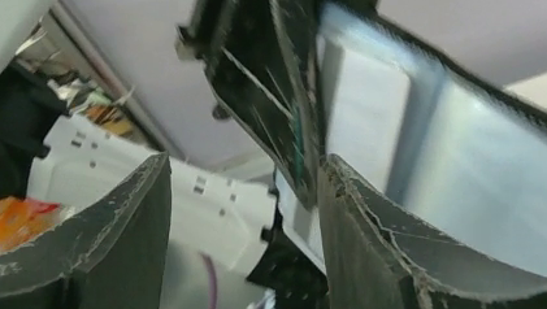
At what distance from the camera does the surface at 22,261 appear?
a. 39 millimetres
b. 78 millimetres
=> b
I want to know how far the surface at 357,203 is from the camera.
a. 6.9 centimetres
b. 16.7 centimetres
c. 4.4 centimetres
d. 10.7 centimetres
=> d
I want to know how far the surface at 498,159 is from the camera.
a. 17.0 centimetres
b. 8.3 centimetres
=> a
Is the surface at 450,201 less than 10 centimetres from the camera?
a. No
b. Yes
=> a
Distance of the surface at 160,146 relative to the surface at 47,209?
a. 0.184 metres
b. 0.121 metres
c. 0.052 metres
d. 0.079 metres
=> a
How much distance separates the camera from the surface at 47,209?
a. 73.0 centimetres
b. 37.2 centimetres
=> a
